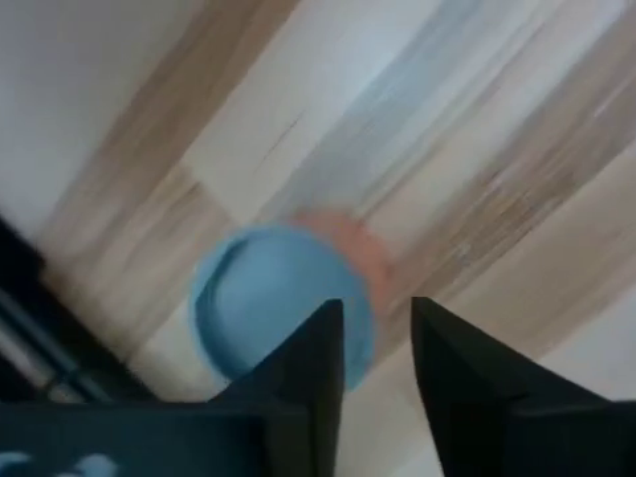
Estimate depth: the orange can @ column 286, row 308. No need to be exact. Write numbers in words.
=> One hundred thirty-three millimetres
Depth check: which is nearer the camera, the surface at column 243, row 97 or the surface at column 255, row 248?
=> The surface at column 255, row 248
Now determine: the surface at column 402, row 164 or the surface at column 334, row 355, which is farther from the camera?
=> The surface at column 402, row 164
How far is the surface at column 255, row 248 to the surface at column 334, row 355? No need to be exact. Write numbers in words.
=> Fifty-nine millimetres
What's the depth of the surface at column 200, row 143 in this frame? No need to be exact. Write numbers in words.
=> One hundred ninety-one millimetres
